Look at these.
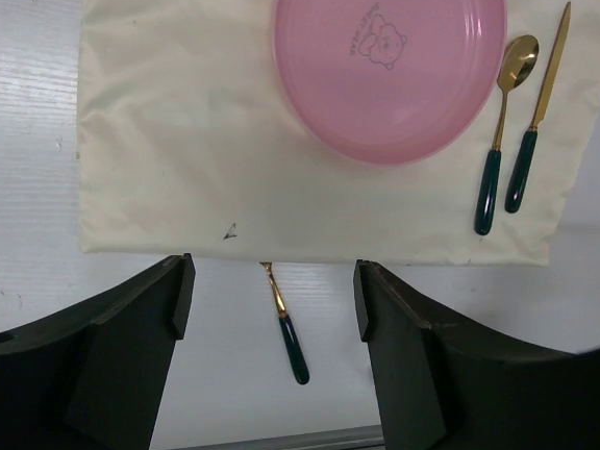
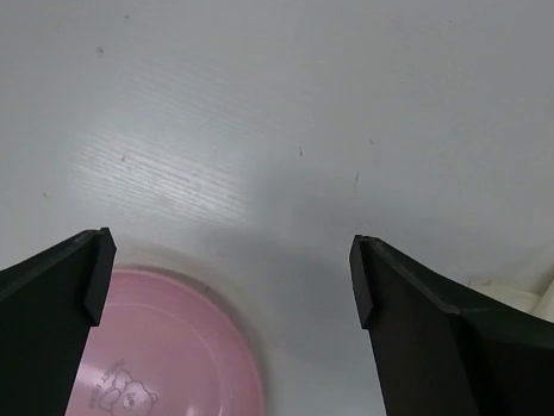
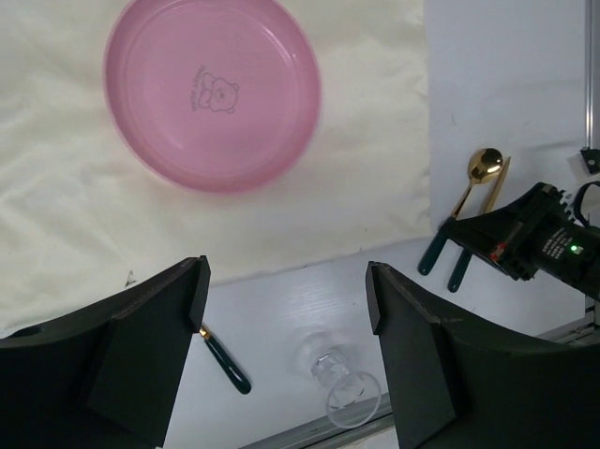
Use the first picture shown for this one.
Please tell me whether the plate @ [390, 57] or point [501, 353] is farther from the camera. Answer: My answer is the plate @ [390, 57].
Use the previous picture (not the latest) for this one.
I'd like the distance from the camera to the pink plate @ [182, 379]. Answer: 0.341 m from the camera.
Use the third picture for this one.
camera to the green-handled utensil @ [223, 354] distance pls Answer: That's 0.398 m.
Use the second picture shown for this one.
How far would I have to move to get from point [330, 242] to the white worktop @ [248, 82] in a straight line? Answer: approx 0.132 m
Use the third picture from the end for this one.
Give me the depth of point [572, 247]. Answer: Estimated at 0.468 m.
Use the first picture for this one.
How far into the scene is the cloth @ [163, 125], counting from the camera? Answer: Its depth is about 0.303 m.
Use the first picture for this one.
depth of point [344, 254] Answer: About 0.379 m from the camera.
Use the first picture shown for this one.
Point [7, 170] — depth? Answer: Maybe 0.285 m.
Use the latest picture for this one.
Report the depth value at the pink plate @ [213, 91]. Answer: Somewhere near 0.358 m.
